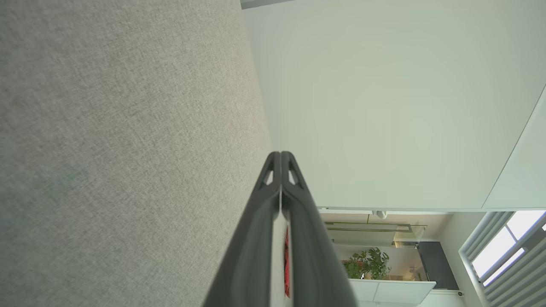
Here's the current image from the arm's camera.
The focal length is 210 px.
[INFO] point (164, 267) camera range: 6.5 inches
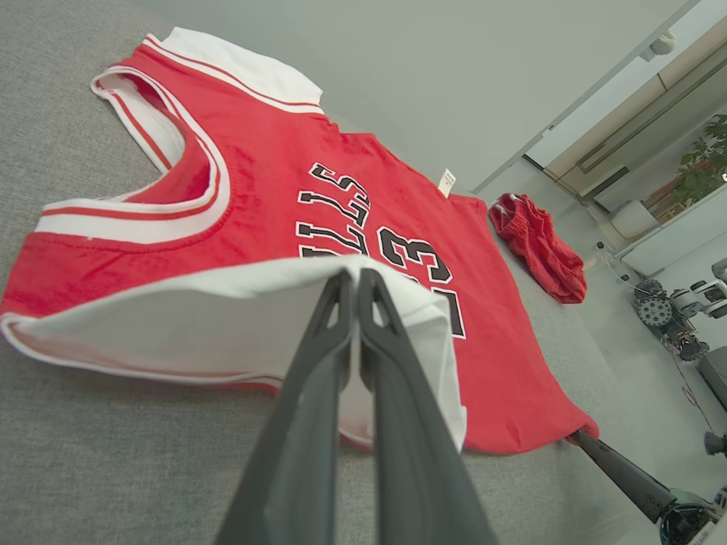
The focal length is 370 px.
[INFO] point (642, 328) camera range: 100.9 inches
